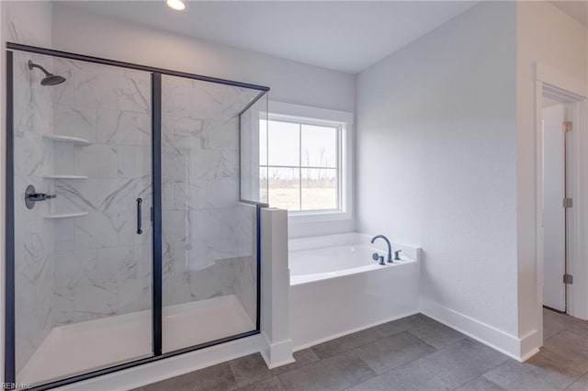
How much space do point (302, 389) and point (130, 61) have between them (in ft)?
9.47

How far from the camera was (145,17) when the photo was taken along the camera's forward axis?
7.34 feet

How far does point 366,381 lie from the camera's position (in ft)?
5.37

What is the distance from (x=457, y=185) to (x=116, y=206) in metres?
2.94

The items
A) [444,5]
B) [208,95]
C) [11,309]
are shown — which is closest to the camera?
[11,309]

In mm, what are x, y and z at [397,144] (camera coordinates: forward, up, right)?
(2777, 541, 1098)

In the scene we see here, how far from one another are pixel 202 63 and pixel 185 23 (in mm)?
345

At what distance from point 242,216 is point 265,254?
0.61 meters

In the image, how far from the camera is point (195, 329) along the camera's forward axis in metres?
2.14

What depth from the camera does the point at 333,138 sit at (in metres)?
3.38

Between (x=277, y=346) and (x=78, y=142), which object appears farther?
(x=78, y=142)

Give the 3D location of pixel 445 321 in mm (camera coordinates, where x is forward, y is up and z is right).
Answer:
(2303, -1112, 1331)

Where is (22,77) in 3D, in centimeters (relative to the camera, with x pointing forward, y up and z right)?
(164, 74, -170)

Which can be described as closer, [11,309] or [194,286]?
[11,309]

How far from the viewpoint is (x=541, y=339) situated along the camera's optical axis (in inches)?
76.8

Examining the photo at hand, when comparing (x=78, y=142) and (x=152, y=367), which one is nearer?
(x=152, y=367)

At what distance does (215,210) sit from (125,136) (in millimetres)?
1028

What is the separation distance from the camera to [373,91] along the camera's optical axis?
10.1 feet

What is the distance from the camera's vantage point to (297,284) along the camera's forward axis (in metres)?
1.94

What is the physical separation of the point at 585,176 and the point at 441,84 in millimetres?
1506

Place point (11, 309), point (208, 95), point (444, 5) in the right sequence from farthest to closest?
point (208, 95) > point (444, 5) > point (11, 309)

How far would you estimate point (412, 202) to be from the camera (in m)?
2.61

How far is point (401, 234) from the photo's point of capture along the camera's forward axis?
108 inches
